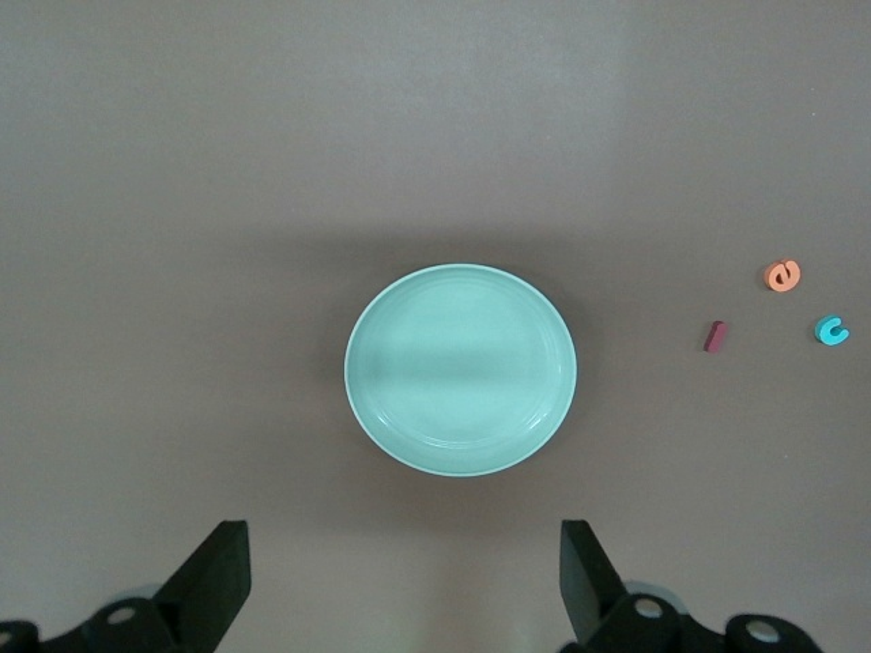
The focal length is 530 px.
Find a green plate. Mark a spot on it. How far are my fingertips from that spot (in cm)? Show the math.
Where the fingertips would meet: pixel (406, 531), depth ≈ 16.4 cm
Green plate: pixel (460, 363), depth ≈ 46.7 cm
Ahead = object depth - fingertip depth = 46.7 - 16.4 = 30.3 cm
Right of the fingertips ≈ 2.9 cm
Down from the fingertips ≈ -3.4 cm
Distance = sqrt(ahead^2 + right^2 + down^2) = sqrt(30.3^2 + 2.9^2 + (-3.4)^2) = 30.6 cm
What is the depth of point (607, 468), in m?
0.505
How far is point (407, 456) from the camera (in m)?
0.478
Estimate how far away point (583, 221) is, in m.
0.429
